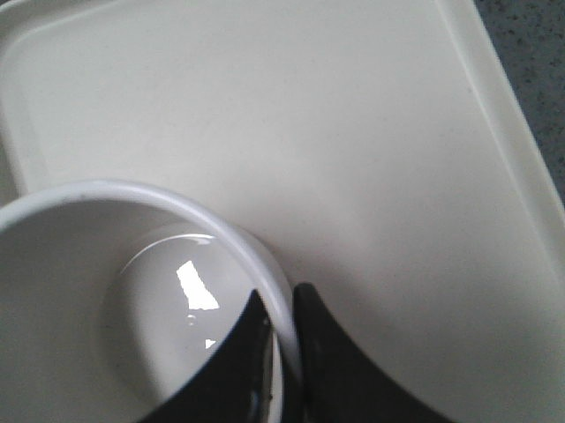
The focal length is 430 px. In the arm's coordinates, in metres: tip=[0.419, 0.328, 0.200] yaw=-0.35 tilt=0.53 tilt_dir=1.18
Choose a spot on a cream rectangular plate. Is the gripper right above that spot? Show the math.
Cream rectangular plate: pixel (356, 131)
Where the gripper would land: (291, 320)
Gap right in the picture ≈ 0.033 m
Gap up in the picture ≈ 0.075 m
Picture right, in the arm's axes = (cos(yaw), sin(yaw)) = (cos(-0.35), sin(-0.35)) = (0.939, -0.343)
Picture up, in the arm's axes = (-sin(yaw), cos(yaw)) = (0.343, 0.939)
Move = gap right × picture right + gap up × picture up = 0.033 × (0.939, -0.343) + 0.075 × (0.343, 0.939) = (0.057, 0.059) m
Target = tip + move = (0.419, 0.328) + (0.057, 0.059) = (0.476, 0.387) m
Distance to move = √(0.057² + 0.059²) = 0.082 m
Lined up (within 0.02 m)? 0.082 ≥ 0.02, so no
